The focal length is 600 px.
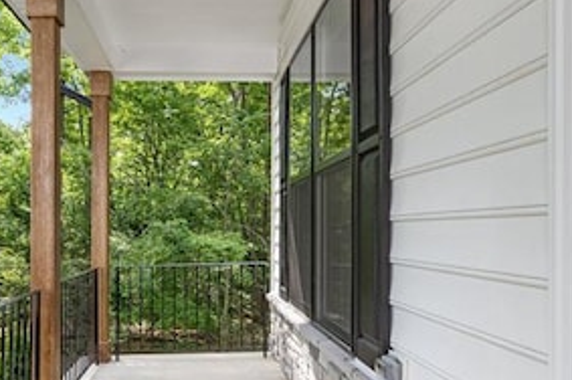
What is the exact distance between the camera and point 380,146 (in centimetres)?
255

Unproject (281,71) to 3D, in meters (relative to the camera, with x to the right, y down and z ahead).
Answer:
(-0.07, -1.05, 5.54)

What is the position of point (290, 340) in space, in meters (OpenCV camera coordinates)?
(0.01, 1.24, 4.90)

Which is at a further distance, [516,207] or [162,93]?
[162,93]

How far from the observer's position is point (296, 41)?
4714 mm

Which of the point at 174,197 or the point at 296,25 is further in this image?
the point at 174,197

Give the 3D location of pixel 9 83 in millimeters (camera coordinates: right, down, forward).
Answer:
(-4112, -1575, 8500)

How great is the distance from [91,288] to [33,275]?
194cm

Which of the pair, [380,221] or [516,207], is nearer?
[516,207]

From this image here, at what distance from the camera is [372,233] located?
273 centimetres

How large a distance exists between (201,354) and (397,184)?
3.98 m

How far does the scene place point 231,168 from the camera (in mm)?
9300

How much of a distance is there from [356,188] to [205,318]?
5.13 m

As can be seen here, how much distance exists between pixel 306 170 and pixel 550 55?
9.87 feet

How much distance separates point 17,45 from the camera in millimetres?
8835

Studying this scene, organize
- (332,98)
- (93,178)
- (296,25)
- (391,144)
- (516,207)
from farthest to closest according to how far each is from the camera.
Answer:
(93,178)
(296,25)
(332,98)
(391,144)
(516,207)

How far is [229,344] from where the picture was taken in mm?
7374

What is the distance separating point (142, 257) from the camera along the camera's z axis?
7.85 m

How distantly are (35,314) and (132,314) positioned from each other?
4036 millimetres

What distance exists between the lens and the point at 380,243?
2.57 metres

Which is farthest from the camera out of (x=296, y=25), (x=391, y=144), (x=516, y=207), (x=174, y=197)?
(x=174, y=197)

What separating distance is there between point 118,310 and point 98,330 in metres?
0.72

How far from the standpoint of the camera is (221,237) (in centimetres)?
833
